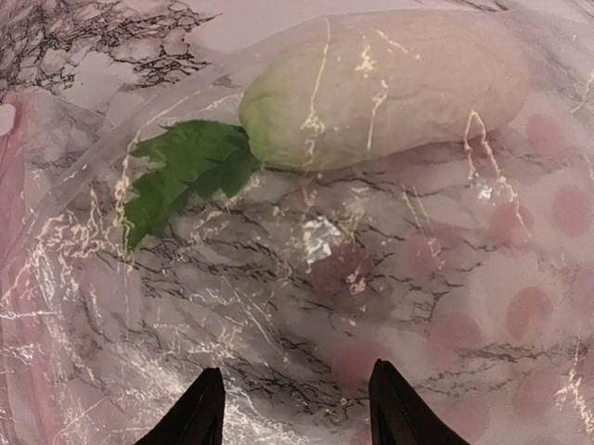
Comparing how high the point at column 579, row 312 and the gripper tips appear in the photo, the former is higher.
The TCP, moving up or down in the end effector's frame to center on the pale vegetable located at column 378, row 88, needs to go 84mm up.
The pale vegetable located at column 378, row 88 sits 95mm from the gripper's fingertips.
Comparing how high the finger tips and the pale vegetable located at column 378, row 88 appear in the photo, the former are lower.
